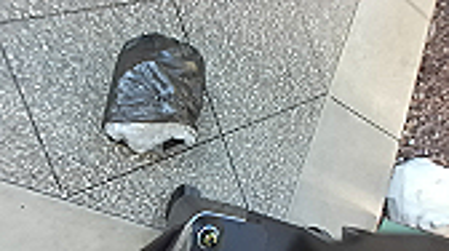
Would you mind estimating how wide the trash bag located at column 159, row 86 is? Roughly 10.2in.
